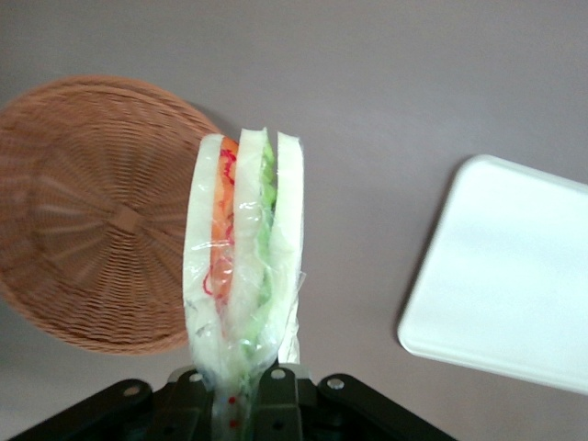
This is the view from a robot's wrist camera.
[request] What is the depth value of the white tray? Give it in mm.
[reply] 461 mm.
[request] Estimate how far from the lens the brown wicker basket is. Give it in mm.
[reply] 391 mm.
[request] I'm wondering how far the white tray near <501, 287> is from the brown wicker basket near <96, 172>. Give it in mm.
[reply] 512 mm.
